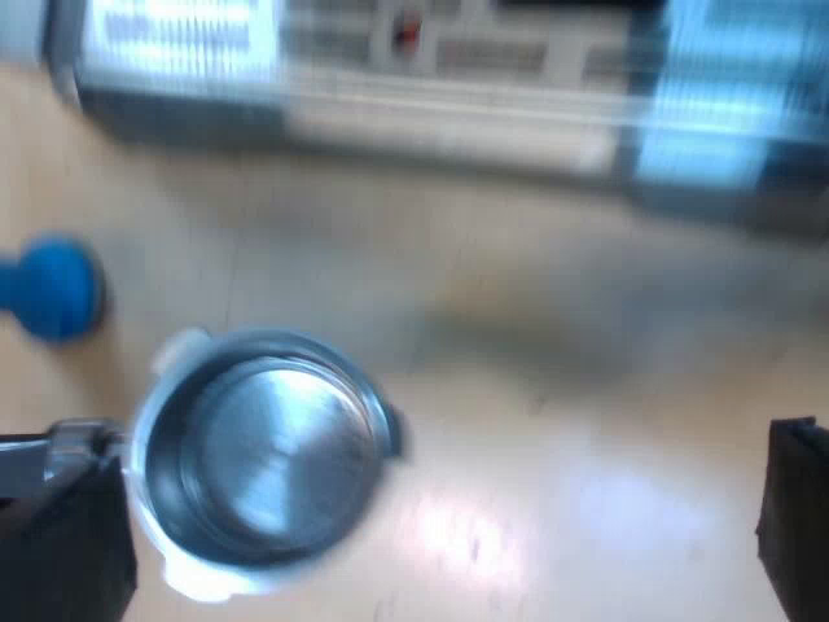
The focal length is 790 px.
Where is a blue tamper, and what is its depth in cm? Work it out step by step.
Location: (51, 285)
Edge pixels: (54, 236), (54, 342)
Size in the image = 342 - 236 = 106 px
Physical size: about 5.0 cm
Depth = focal length * physical size / size in the image = 790 * 5.0 / 106 = 37.3 cm
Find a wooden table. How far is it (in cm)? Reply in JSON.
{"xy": [583, 428], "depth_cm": 29.7}
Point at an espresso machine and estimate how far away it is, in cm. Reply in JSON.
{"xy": [389, 90], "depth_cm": 26.8}
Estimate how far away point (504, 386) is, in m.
0.308
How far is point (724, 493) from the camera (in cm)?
27.9
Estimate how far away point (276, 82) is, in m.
0.283
